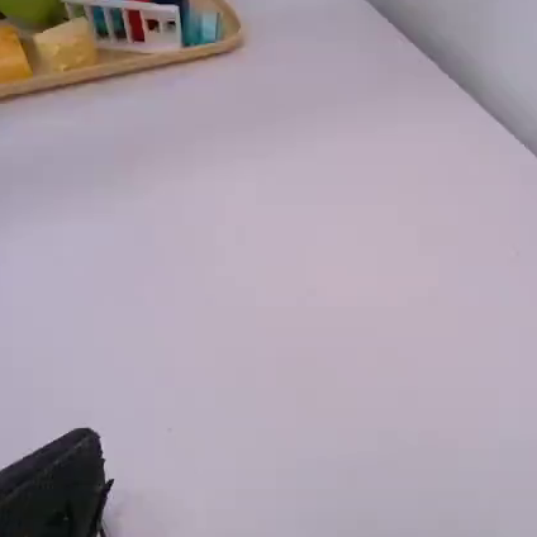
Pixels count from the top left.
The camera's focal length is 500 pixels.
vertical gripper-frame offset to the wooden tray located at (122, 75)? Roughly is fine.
Up: 4 centimeters.
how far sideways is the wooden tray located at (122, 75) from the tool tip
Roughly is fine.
Left: 19 centimeters.
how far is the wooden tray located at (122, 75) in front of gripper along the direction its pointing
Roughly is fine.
40 centimeters.
